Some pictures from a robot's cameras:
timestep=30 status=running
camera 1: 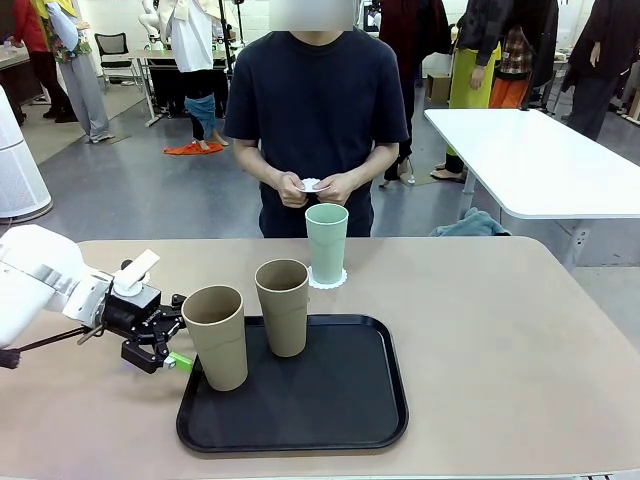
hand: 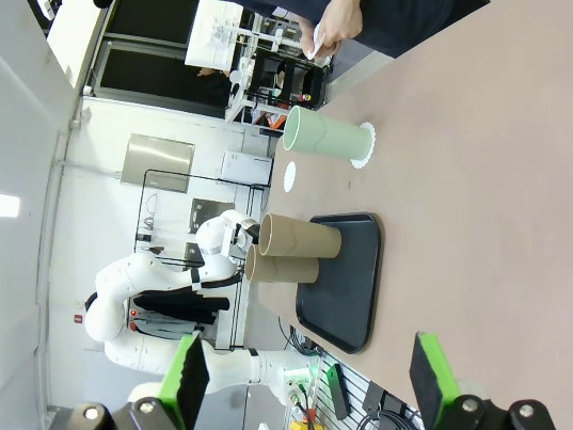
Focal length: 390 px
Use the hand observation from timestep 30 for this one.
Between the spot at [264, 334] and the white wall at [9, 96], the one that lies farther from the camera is the spot at [264, 334].
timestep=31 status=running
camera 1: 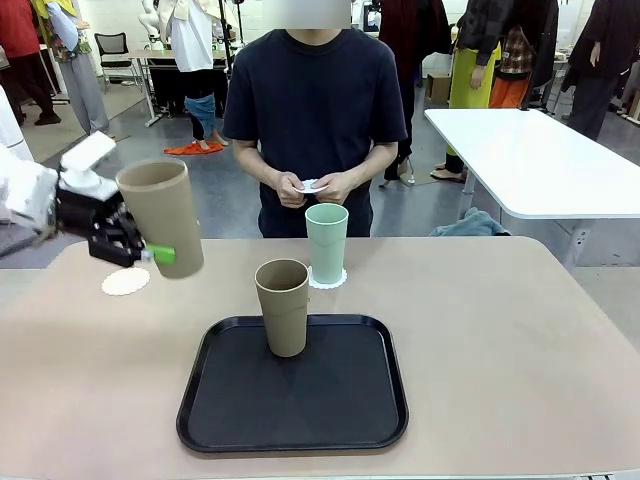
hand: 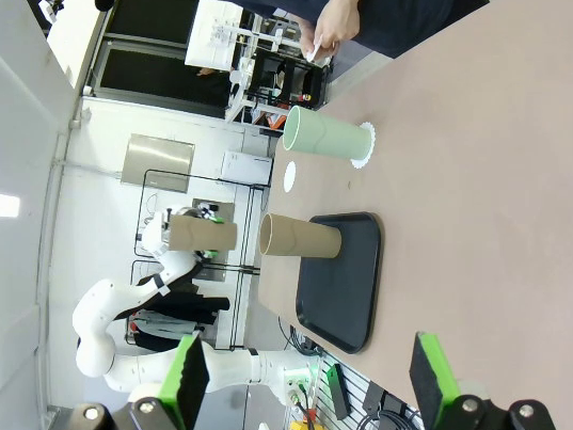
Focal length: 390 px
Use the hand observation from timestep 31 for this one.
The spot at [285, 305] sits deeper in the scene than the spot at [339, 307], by 0.30m.
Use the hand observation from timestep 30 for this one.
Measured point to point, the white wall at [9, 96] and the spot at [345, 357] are 3.20m apart.
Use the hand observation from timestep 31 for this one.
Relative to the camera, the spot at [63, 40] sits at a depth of 3.71m.
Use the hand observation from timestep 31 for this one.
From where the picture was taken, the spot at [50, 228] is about 3.85m away.
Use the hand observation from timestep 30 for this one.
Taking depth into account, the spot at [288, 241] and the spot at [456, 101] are 0.40m apart.
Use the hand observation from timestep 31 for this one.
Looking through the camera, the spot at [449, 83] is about 0.53m away.
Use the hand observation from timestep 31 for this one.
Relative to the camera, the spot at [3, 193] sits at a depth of 2.68m.
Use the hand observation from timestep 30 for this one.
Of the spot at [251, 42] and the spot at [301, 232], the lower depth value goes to the spot at [301, 232].
